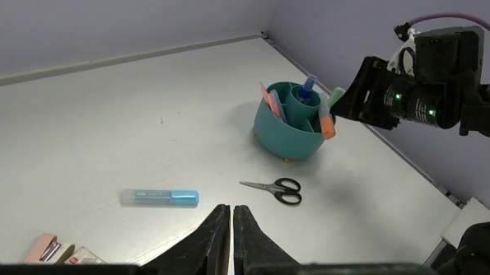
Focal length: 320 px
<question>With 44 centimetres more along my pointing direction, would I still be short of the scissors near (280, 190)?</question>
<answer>nope</answer>
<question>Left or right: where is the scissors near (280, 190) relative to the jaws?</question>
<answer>right</answer>
